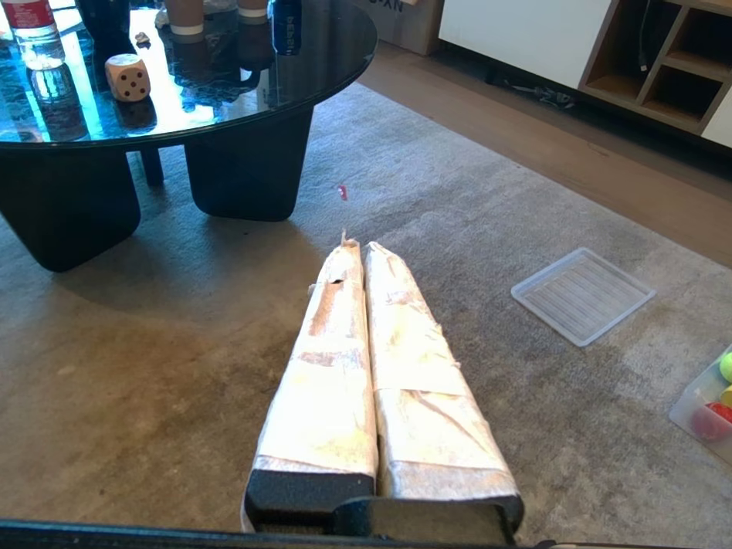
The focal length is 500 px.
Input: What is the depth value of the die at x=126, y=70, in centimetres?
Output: 67.9 centimetres.
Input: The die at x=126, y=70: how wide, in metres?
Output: 0.054 metres.
